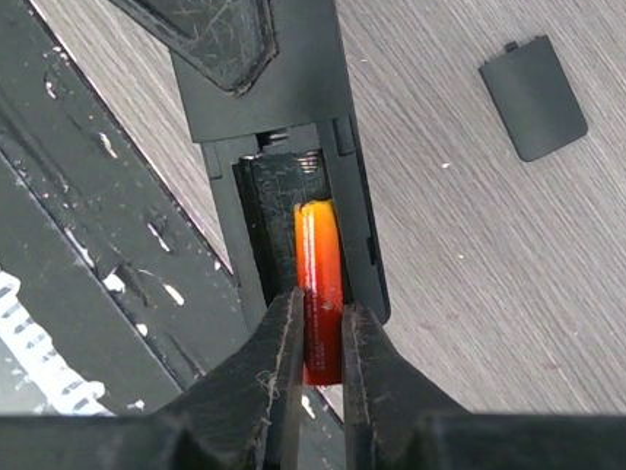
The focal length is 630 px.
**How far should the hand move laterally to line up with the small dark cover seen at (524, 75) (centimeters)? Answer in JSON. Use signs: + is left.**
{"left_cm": -9.9}

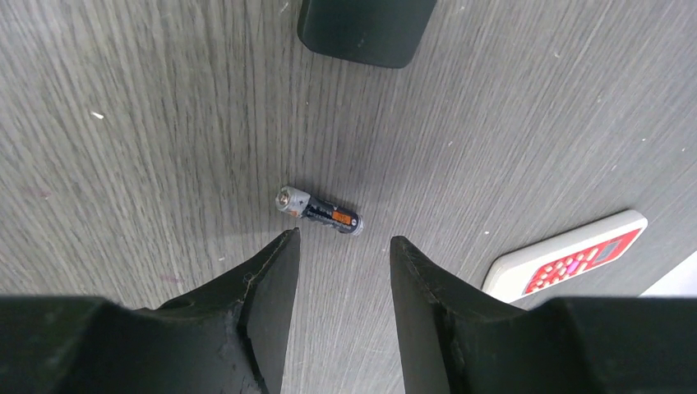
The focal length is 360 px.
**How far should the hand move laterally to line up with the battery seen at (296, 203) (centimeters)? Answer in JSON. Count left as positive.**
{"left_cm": 1.8}

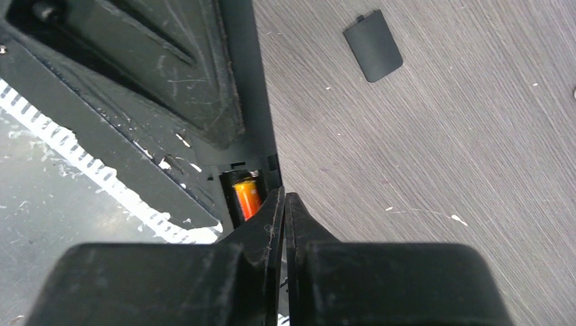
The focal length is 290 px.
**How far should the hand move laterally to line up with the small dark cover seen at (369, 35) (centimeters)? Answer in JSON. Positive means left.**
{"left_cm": -7.6}

